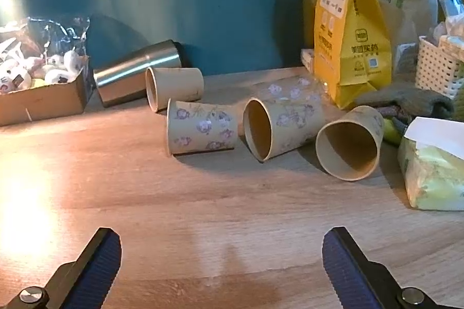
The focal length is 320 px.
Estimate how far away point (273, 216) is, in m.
0.309
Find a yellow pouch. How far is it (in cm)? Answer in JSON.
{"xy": [353, 50], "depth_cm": 42.5}
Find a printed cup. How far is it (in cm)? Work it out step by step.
Position in the image: (195, 127)
Edge pixels: (167, 127), (237, 127)
Size in pixels = 237 - 167 = 70 px
Physical size ≈ 8.3 cm
Depth = focal length × physical size / size in pixels = 320 × 8.3 / 70 = 37.9 cm
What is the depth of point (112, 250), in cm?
10.7
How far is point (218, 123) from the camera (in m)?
0.377
